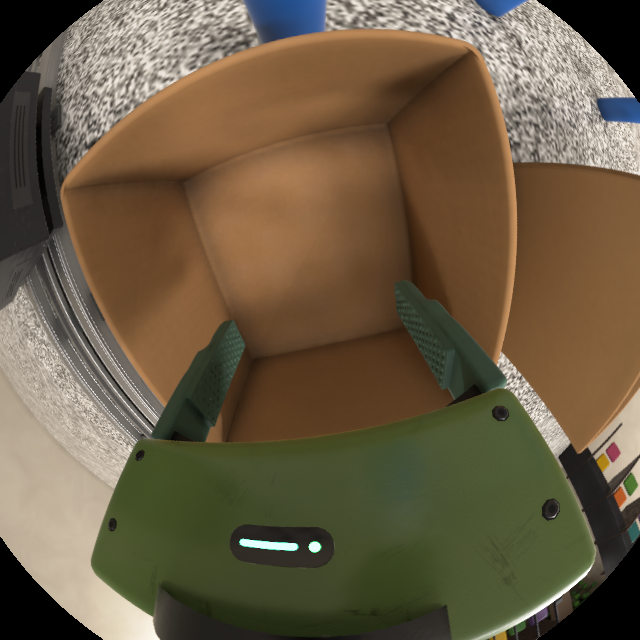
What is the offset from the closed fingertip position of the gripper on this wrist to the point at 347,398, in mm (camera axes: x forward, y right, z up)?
(85, 32, -84)

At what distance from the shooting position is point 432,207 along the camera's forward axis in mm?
169

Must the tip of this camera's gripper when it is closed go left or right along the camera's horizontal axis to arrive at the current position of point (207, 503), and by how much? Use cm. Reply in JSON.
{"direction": "left", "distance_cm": 2.0}

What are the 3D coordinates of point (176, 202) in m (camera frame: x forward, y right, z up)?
(0.199, -0.157, 0.129)

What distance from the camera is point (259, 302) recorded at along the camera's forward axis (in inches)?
11.57

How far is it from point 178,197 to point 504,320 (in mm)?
319

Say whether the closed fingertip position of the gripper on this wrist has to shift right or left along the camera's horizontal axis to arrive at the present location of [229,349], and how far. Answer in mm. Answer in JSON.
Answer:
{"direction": "left", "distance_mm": 51}

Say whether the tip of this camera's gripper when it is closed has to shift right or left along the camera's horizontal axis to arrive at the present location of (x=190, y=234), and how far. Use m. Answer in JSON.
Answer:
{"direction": "left", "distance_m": 0.144}

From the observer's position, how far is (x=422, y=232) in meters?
0.209

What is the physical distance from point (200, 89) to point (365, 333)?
1.024ft

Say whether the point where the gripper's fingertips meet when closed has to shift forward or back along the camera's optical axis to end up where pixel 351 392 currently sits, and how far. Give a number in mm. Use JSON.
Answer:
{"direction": "forward", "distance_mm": 91}

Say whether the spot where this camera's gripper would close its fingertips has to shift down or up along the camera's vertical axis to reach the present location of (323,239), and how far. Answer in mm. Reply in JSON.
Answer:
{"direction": "up", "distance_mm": 90}

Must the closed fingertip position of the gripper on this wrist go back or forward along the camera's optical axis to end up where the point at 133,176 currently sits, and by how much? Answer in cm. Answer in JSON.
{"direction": "back", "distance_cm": 2.6}

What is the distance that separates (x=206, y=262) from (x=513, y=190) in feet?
0.974

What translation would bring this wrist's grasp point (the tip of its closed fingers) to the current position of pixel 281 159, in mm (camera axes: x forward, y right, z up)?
(63, -38, 172)

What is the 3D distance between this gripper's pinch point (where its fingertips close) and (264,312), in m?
0.170

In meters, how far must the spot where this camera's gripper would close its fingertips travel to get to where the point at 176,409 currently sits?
0.096

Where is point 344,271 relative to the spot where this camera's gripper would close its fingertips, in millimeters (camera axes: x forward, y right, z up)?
(129, 33, 56)

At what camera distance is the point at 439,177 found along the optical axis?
0.139 metres

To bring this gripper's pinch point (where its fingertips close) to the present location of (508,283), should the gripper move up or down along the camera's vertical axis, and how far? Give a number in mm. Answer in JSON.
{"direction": "up", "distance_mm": 19}
